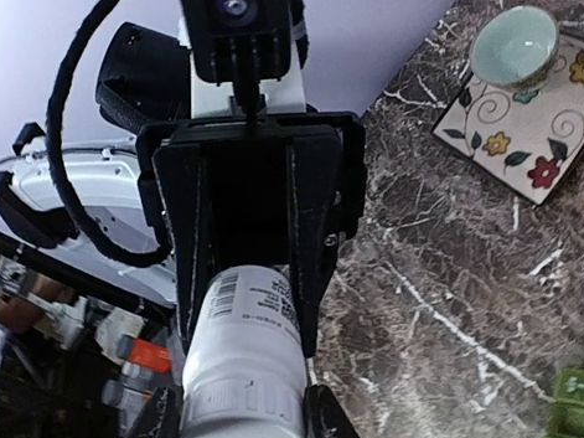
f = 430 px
hey which is further back, the pale teal bowl at (513, 42) or the point at (76, 326)
The point at (76, 326).
Is the point at (481, 330) nearer the camera than the point at (363, 88), or is it the reverse?
The point at (481, 330).
What's the straight distance from the point at (278, 401) over to the pale teal bowl at (513, 42)? Answer in centimeters.
52.3 centimeters.
I need to know which is nearer the camera, the point at (115, 319) or the point at (39, 361).
The point at (115, 319).
I need to know: is the point at (278, 401) over 3.9 centimeters from the camera? Answer yes or no.
Yes.
